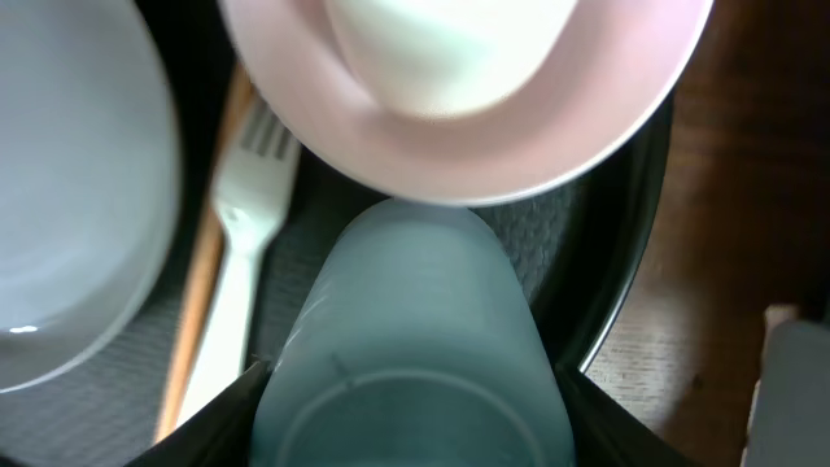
Moving the gripper left: does that take it toward the wooden chopstick at (205, 260)? Write 1 for yes and 0 for no.

1

Would moving the white fork at (257, 169) left or right bring it to the horizontal centre of the image?

right

On screen, is the wooden chopstick at (205, 260) positioned down or up compared with the white fork at (257, 169)?

down

Does moving the gripper forward 0.05m result in the fingertips stopping short of the white fork at (257, 169)? Write 1 for yes and 0 for no.

1

